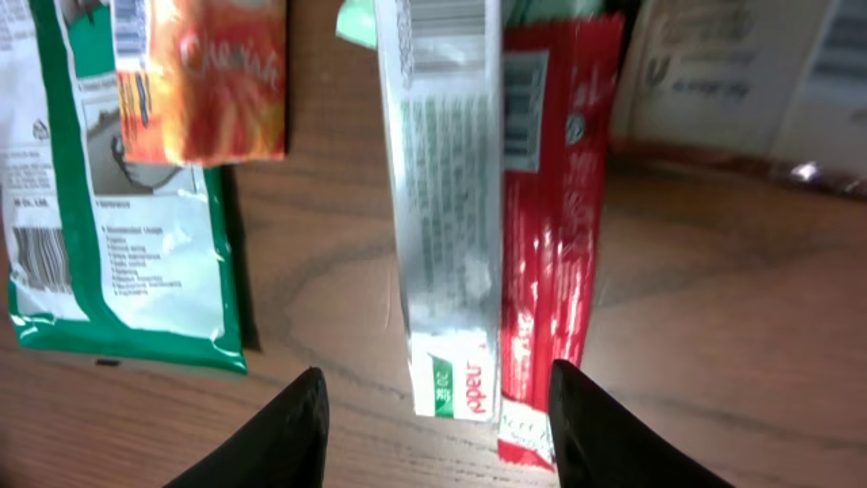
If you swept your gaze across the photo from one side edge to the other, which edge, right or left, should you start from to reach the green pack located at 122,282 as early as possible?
Left.
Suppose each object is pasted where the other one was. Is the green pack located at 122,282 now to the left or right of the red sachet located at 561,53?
Right.
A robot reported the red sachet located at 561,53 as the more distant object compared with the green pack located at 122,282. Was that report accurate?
No.
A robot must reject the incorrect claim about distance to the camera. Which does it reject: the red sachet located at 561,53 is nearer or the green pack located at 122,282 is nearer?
The green pack is nearer.
